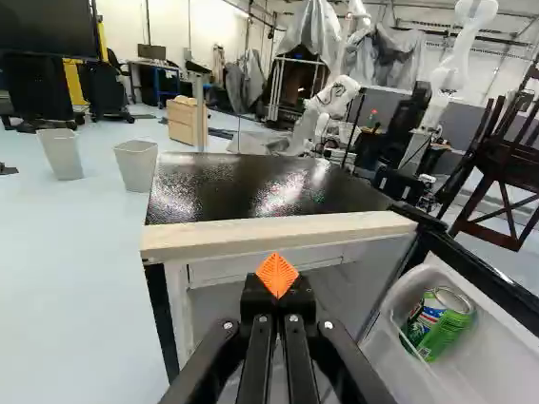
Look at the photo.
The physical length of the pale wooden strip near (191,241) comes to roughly 425 mm.
